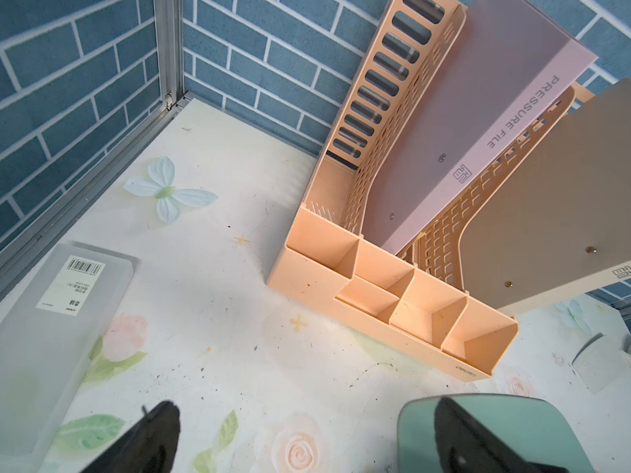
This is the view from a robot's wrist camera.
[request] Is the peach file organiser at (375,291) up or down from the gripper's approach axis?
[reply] down
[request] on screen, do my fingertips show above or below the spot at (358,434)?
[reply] above
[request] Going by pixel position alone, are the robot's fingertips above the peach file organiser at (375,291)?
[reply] no
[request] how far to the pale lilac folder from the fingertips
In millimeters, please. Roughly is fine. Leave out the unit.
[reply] 286
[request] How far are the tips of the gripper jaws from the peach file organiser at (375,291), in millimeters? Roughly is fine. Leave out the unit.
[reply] 261
